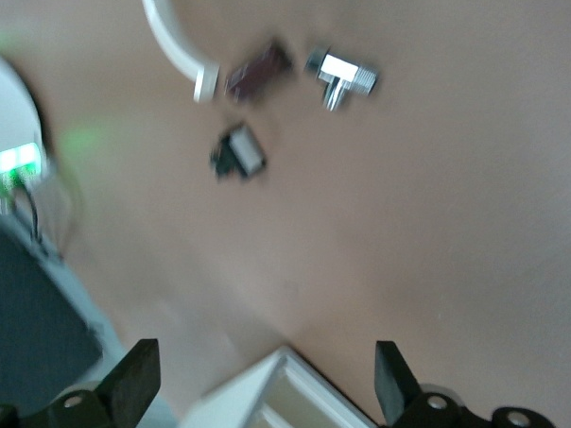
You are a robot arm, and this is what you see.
**Question:** Which is the closer of the two, the surface at (x=318, y=328) or the surface at (x=476, y=250)? Use a full sentence.
**Answer:** Of the surface at (x=318, y=328) and the surface at (x=476, y=250), the camera is closer to the surface at (x=476, y=250).

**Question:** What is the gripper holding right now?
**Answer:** Nothing; its fingers are open and empty.

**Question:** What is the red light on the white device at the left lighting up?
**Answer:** The light is green, not red.

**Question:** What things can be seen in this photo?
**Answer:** A shiny metal T-shaped fitting, a dark reddish-brown block, a small dark green and grey object, a curved white piece, a white open box, a white device with a green light, a dark grey panel with a pale edge, and two black gripper fingers on a beige surface.

**Question:** distance camera the white curved tube located at (x=174, y=39)
Use centimeters. Use a full sentence.
**Answer:** The range from the camera to the white curved tube located at (x=174, y=39) is 35.5 centimeters.

